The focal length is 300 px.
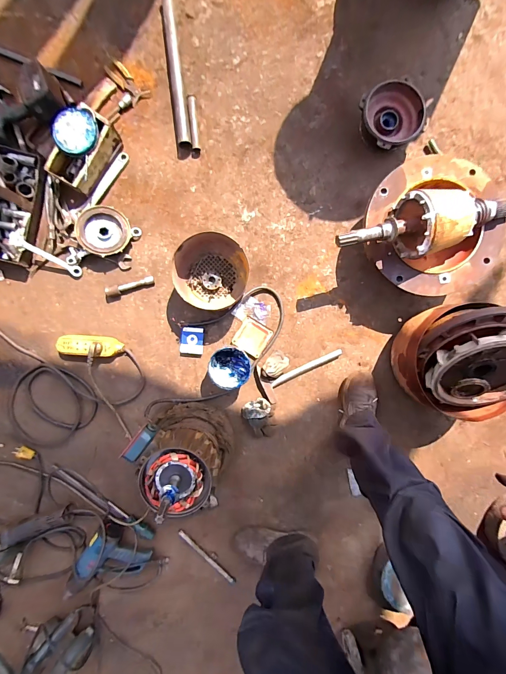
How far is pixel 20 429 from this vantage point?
93.4cm

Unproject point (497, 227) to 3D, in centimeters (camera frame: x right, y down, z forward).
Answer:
(66.0, -29.6, 79.8)

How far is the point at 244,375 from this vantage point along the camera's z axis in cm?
85.6

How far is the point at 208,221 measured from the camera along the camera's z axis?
2.954 feet

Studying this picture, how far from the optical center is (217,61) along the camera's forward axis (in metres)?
0.872

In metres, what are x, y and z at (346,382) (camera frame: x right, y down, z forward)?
(0.293, 0.143, 0.922)

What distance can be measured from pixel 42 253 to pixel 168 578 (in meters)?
1.091

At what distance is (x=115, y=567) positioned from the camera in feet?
3.131

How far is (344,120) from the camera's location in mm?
905

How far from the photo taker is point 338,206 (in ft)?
2.995

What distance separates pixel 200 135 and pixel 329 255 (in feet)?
1.722

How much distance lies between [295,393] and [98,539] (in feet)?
2.446

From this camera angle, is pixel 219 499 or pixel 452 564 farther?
pixel 219 499

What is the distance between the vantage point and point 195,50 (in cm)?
86.1

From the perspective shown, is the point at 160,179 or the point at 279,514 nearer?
the point at 160,179

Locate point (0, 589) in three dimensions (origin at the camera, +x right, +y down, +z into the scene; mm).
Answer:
(-823, 824, 965)

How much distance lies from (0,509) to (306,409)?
1.065 metres

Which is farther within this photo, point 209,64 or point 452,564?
point 209,64

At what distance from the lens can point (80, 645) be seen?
2.884 feet

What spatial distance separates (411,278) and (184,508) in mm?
838

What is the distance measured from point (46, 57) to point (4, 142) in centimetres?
26.7
